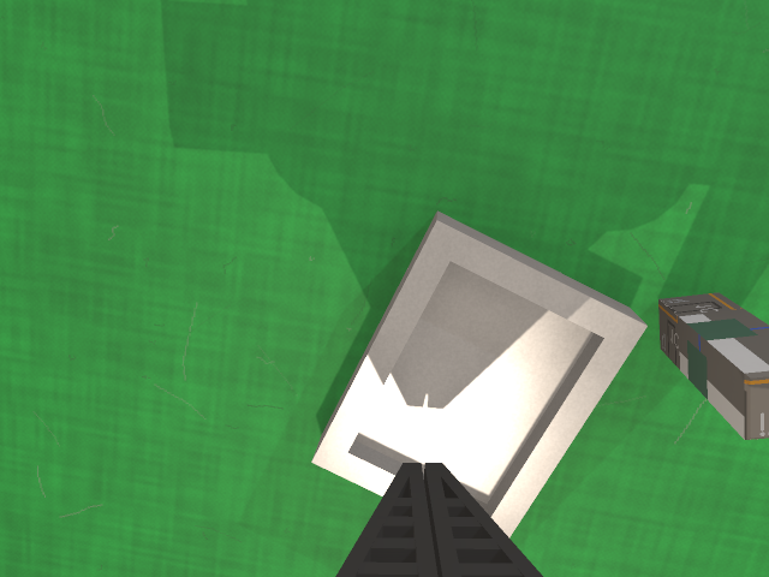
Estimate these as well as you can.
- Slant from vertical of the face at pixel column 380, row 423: 90 degrees
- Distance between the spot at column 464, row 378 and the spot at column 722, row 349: 66mm
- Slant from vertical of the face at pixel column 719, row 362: 0 degrees
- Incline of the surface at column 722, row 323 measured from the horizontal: 90 degrees
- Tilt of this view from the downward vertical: 16 degrees
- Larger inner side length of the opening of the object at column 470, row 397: 62mm
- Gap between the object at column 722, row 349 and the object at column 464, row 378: 7mm
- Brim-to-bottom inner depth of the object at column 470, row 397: 8mm
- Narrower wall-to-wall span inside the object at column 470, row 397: 44mm
